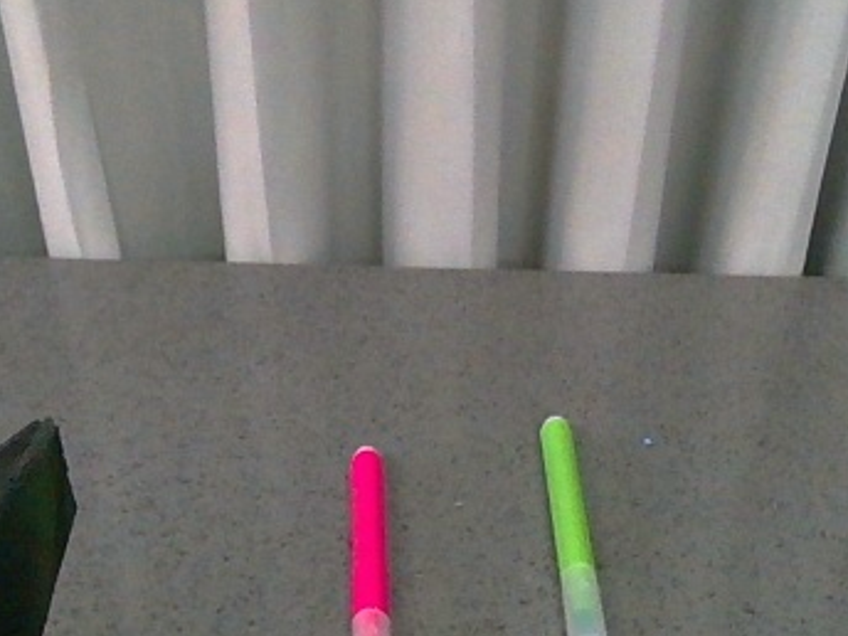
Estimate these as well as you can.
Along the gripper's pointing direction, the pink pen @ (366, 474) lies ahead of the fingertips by 26.9 centimetres.
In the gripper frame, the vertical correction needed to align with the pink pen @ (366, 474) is 26.1 centimetres down.
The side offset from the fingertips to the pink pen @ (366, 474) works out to 1.3 centimetres to the left.
